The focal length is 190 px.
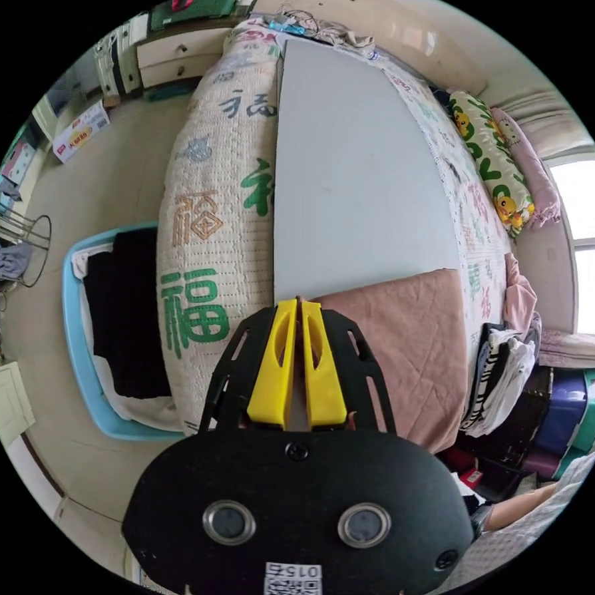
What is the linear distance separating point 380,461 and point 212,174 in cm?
33.0

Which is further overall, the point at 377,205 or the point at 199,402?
the point at 377,205

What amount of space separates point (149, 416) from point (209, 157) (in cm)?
60.0

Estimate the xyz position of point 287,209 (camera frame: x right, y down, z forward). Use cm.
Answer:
(-1.4, -11.7, 23.4)

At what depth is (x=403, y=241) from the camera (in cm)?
29.8

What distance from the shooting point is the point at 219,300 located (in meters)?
0.215

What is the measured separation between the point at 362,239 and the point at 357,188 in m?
0.095

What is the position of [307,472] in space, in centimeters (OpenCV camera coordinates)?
(0.3, 4.7, 3.7)

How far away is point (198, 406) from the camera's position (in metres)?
0.200

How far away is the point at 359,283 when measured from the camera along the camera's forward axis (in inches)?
10.24

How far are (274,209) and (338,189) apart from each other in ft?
0.368

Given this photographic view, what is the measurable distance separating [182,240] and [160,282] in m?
0.064

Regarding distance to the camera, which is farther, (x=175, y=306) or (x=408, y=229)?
(x=408, y=229)

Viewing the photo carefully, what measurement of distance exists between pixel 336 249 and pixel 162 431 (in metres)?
0.592

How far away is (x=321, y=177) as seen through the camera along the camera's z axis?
0.837ft

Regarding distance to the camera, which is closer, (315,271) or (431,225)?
(315,271)

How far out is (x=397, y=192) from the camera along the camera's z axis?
306 mm

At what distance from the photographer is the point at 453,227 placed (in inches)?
14.82

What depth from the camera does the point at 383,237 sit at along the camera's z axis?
0.282m

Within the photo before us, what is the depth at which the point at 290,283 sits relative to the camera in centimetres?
22.9

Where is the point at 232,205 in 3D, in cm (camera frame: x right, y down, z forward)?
(-8.8, -12.6, 23.1)
